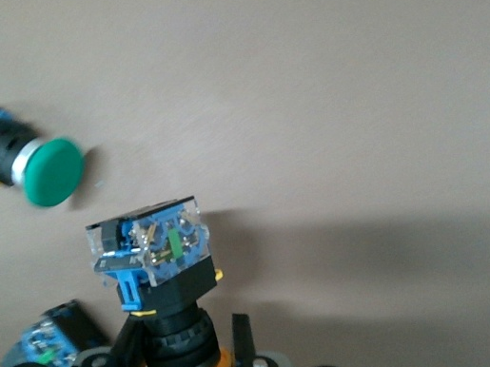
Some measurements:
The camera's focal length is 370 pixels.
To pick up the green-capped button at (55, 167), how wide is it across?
3.5 centimeters
